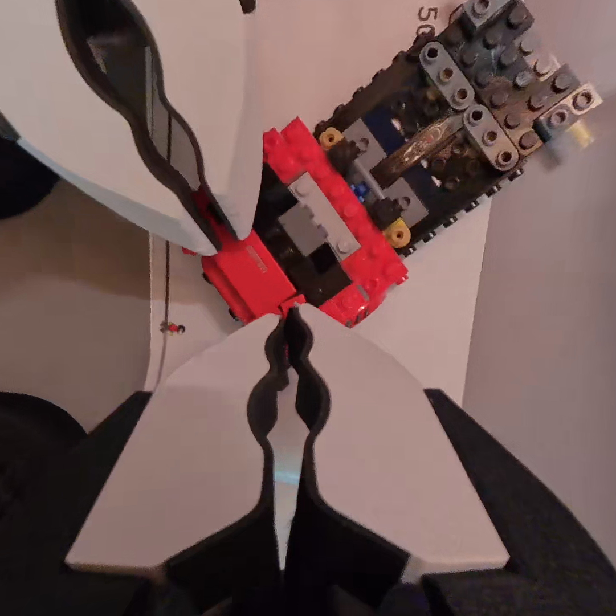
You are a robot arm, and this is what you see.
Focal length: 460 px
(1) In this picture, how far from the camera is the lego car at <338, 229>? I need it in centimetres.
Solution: 16.1 cm.
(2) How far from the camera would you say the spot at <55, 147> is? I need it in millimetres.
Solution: 111 mm.
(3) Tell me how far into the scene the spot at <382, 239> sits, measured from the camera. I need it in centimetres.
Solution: 15.9 cm.
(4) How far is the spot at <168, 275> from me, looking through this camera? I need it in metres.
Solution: 0.189 m.
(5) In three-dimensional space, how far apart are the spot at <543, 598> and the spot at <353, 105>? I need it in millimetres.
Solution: 149 mm.
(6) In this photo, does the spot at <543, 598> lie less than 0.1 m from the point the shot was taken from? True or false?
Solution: True.
